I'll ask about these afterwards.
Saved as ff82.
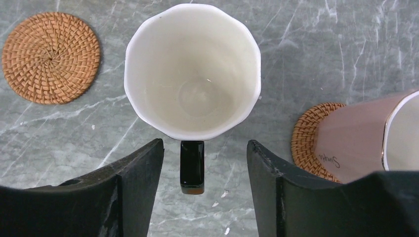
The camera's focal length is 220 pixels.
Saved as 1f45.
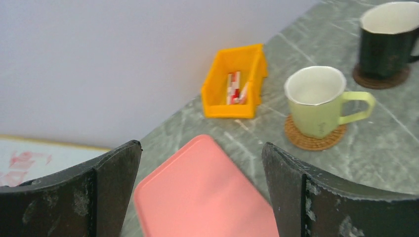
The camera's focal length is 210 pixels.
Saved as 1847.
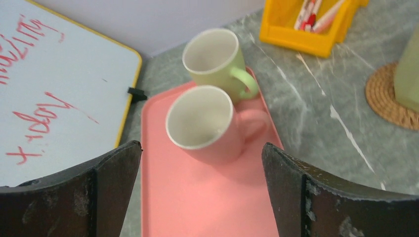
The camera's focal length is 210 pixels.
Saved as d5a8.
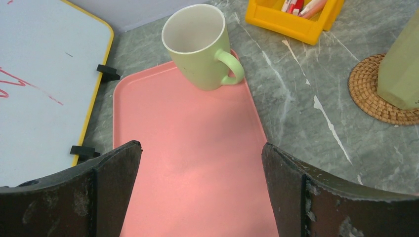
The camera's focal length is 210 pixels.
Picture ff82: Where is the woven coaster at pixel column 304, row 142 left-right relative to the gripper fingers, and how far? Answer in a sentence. It comes to 10.7 centimetres right.
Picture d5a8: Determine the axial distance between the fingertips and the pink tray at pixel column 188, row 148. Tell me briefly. Roughly 8.1 centimetres.
